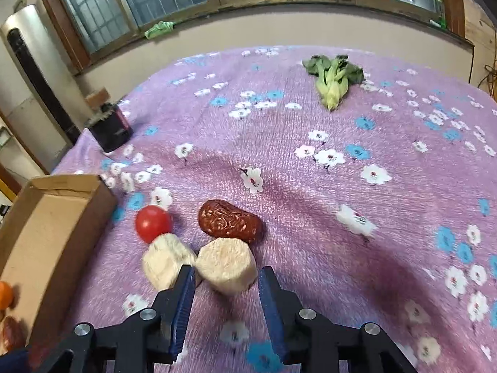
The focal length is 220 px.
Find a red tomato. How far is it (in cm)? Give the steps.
Position in the image: (153, 223)
Endpoints: (135, 231), (170, 214)
Apparent size = √((170 − 135)² + (231 − 214)²) = 39 px
Actual size ≈ 2.9 cm
Distance from the camera = focal length × actual size / apparent size = 220 × 2.9 / 39 = 16.4 cm
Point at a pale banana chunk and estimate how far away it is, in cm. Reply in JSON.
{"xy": [227, 268], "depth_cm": 11.8}
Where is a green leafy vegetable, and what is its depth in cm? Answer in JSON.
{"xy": [333, 80], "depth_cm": 22.1}
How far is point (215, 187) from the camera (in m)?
0.183
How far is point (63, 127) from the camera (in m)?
1.368
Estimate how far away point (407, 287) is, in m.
0.089
